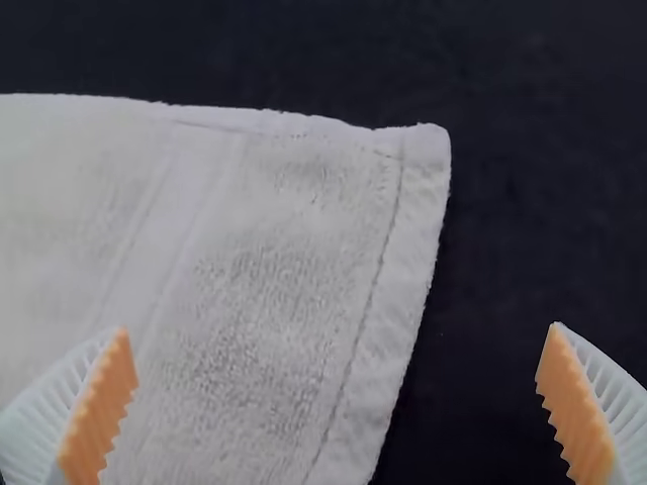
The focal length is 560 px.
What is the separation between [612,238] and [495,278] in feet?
0.13

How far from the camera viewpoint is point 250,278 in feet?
0.50

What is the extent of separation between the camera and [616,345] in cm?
13.1

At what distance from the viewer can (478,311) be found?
142 millimetres

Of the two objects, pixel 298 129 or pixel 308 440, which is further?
pixel 298 129

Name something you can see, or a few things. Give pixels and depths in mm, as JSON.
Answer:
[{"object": "towel", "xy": [264, 274], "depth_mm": 154}]

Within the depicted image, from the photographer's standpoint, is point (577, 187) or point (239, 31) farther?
point (239, 31)

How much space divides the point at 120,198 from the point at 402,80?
0.10 metres

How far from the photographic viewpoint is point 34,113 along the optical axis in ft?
0.69

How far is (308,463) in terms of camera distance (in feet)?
0.43

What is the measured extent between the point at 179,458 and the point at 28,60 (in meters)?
0.23

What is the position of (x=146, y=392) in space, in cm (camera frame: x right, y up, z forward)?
(-5.1, -3.8, 14.2)

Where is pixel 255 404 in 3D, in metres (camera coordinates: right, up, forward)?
(-0.019, -0.039, 0.138)

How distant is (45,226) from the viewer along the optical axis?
0.579ft

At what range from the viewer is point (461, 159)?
0.543 ft

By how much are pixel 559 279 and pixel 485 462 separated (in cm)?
5.4

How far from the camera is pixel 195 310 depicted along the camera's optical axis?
151 mm

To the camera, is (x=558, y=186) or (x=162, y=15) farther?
(x=162, y=15)
